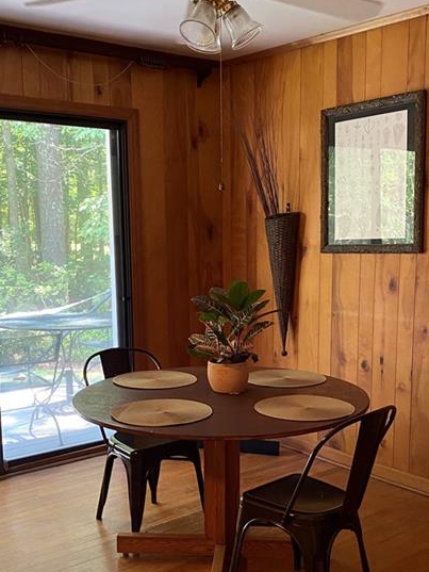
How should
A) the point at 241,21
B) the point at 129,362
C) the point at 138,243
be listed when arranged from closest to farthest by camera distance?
the point at 241,21 < the point at 129,362 < the point at 138,243

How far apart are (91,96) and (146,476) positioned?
7.37 ft

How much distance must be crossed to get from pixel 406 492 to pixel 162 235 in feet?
6.89

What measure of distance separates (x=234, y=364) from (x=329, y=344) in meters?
1.43

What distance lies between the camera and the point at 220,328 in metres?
2.59

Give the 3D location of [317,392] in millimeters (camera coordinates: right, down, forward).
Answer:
(424, 439, 2656)

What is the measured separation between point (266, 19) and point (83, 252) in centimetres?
168

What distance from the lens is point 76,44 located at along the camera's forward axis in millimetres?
3569

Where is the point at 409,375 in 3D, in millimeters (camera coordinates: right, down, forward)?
(1037, 478, 3465)

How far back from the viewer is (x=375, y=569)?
2.63 meters

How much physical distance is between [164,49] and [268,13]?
91 cm

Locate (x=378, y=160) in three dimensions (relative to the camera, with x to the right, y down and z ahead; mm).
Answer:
(883, -678, 3516)

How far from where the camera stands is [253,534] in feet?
9.48

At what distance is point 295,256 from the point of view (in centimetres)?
400

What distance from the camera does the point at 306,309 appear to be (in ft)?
13.1

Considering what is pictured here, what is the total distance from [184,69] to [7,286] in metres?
1.84

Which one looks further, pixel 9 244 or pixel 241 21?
pixel 9 244

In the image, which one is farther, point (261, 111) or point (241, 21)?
point (261, 111)

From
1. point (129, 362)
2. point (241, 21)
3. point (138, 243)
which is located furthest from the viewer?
point (138, 243)

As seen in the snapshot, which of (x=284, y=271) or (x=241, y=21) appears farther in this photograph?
(x=284, y=271)

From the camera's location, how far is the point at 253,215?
14.0 ft

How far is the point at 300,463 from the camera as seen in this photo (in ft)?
12.6

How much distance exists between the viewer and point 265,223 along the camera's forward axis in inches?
161
